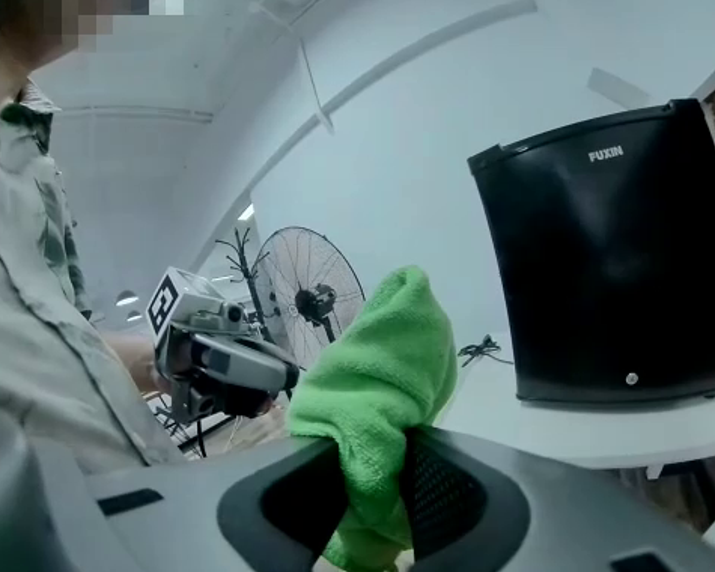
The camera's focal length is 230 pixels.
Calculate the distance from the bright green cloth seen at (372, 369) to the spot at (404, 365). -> 1.4 cm
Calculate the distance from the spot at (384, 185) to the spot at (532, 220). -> 91.7 cm
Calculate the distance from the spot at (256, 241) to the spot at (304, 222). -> 86.9 cm
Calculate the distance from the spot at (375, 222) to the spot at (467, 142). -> 57.1 cm
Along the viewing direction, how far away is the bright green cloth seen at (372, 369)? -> 8.9 cm
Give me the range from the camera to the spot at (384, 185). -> 110.8 cm
